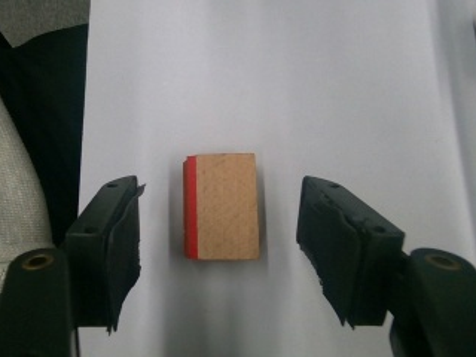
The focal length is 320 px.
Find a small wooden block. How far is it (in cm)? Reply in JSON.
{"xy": [220, 174], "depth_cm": 10.9}
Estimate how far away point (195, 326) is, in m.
0.117
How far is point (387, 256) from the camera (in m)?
0.065
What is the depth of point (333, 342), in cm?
11.2
